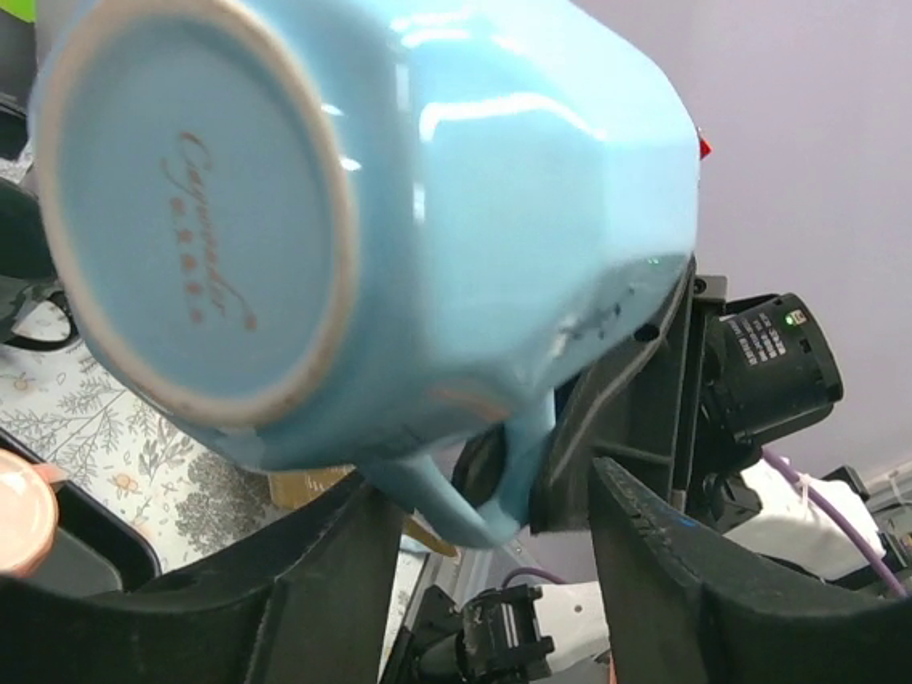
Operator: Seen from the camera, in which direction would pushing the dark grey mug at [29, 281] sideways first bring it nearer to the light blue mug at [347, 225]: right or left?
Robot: Right
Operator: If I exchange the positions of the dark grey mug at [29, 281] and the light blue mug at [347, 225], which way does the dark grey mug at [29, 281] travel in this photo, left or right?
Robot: Right
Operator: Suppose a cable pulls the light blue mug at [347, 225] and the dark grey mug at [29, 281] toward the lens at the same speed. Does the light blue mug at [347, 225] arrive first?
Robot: Yes
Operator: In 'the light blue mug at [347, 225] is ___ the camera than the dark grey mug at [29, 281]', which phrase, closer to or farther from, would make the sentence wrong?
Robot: Farther from
